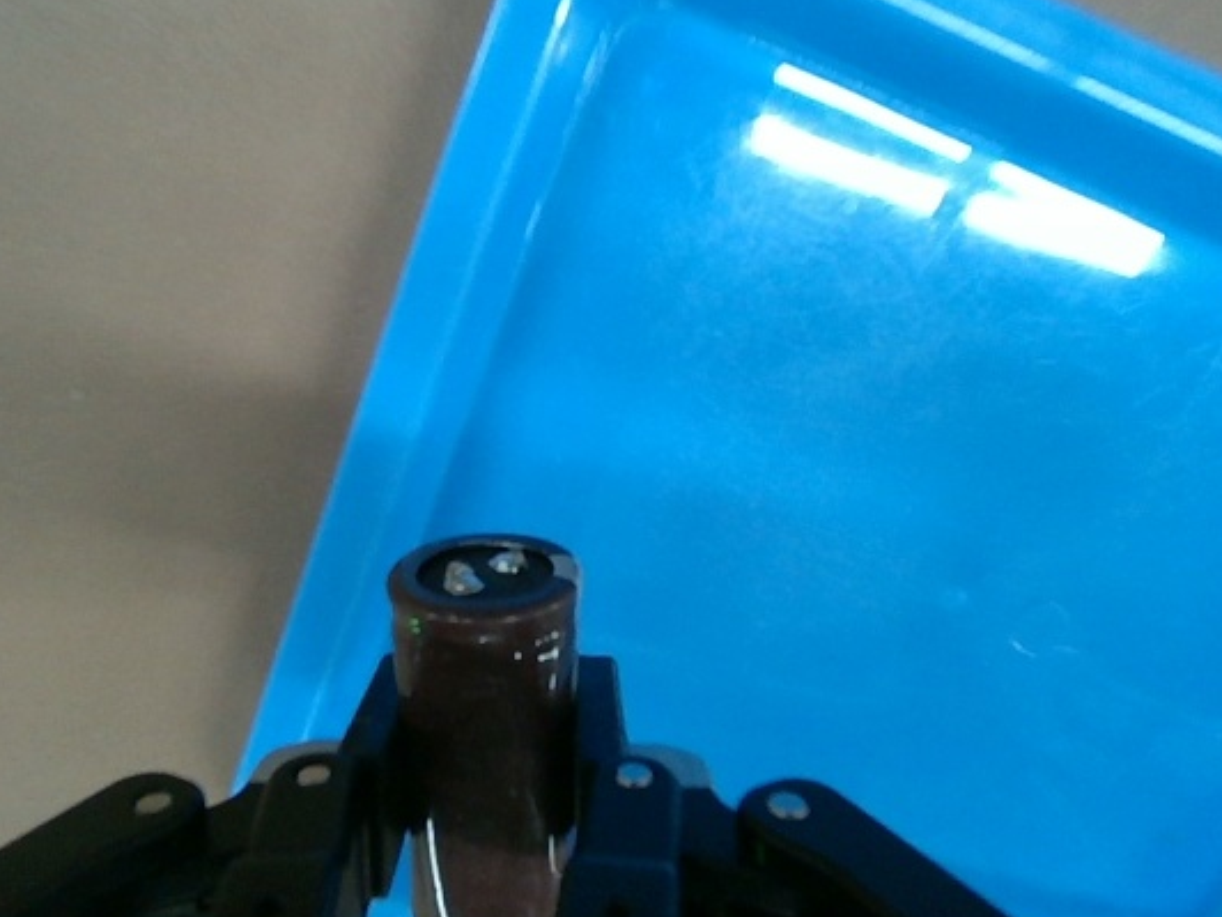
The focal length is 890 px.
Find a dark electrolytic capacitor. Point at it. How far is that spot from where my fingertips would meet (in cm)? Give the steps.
Where the fingertips would meet: pixel (495, 739), depth ≈ 16.4 cm
Dark electrolytic capacitor: pixel (481, 605), depth ≈ 12.7 cm
Forward = object depth - fingertip depth = 12.7 - 16.4 = -3.7 cm
Right of the fingertips ≈ 0.0 cm
Down from the fingertips ≈ -3.3 cm
Distance = sqrt(forward^2 + right^2 + down^2) = sqrt((-3.7)^2 + 0.0^2 + (-3.3)^2) = 5.0 cm
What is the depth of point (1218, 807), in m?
0.272
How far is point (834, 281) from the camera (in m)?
0.209
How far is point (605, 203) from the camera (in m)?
0.200
